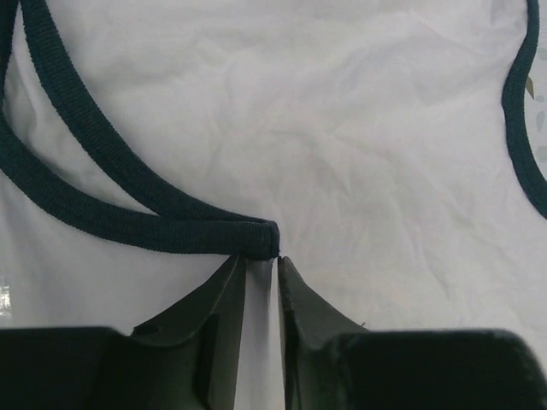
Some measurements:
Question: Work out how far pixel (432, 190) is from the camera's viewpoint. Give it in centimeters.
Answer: 20.7

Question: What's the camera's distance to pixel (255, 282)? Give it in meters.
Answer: 0.167

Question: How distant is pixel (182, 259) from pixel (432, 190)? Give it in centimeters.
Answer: 15.4

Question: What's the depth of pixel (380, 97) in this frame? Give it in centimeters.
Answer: 19.0

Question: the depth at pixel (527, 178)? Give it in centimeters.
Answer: 23.1

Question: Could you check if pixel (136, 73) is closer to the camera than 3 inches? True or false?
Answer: False.

